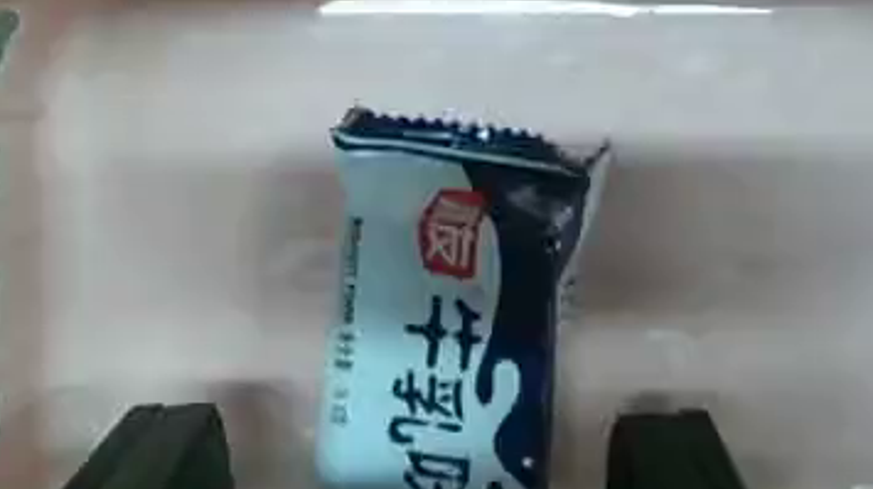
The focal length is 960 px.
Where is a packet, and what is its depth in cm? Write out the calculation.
Position in the image: (448, 372)
Edges: (325, 371), (555, 400)
Span in pixels = √((555 − 325)² + (400 − 371)²) = 232 px
Real span ≈ 3.9 cm
Depth = focal length × real span / span in pixels = 960 × 3.9 / 232 = 16.1 cm
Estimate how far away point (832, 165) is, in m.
0.173
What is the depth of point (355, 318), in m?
0.160
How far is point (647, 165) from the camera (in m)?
0.175
